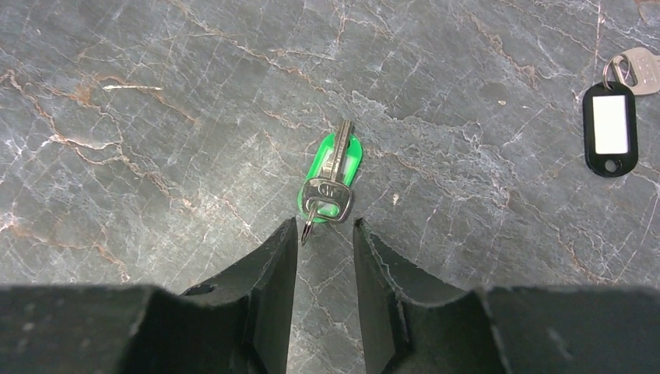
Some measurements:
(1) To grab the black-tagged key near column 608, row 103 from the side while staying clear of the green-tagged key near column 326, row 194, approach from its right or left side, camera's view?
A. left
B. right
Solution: B.
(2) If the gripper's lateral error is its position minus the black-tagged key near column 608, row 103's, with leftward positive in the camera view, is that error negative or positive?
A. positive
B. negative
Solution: A.
